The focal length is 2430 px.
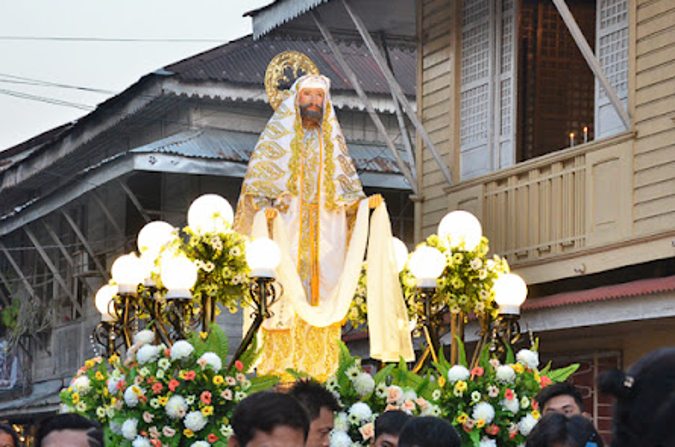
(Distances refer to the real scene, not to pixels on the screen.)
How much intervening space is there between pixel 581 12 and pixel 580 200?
5559 mm

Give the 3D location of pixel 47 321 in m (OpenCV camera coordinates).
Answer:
(-5.48, 1.87, 46.06)

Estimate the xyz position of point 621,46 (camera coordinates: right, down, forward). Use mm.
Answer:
(2756, -1724, 23587)

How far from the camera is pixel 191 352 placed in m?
16.0

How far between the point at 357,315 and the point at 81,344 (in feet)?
70.6

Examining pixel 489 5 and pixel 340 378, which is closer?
pixel 340 378

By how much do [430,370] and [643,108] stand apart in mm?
6649

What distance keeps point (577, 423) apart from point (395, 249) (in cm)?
1171

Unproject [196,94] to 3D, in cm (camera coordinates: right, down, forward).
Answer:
(-213, -195, 3680)

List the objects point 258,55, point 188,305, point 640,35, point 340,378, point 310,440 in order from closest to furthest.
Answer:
point 310,440
point 340,378
point 188,305
point 640,35
point 258,55

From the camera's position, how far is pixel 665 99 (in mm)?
21998

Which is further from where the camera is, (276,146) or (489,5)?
(489,5)

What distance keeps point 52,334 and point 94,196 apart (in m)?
7.78

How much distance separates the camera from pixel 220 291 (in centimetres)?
1945

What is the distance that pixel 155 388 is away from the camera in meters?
15.7

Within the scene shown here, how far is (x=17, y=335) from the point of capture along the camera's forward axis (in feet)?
156

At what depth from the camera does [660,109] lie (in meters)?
22.0

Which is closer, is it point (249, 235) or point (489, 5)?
point (249, 235)

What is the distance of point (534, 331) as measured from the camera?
23.7m

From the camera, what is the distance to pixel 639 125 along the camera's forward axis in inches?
884

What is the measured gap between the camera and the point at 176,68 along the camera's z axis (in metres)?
37.2

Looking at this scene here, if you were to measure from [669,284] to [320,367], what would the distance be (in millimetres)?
3217

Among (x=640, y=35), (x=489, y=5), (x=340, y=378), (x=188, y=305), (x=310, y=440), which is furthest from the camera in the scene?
(x=489, y=5)
